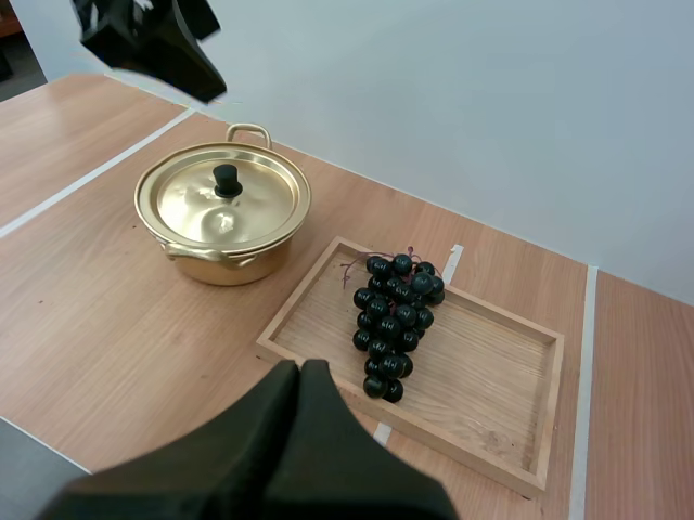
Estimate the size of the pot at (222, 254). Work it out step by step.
Actual size ≈ 16.8 cm
Opposite edges: (184, 149), (276, 268)
Size in the image = √((276 − 184)² + (268 − 149)²) = 150 px
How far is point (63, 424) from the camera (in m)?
0.33
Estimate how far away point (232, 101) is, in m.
0.60
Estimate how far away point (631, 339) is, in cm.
45.8
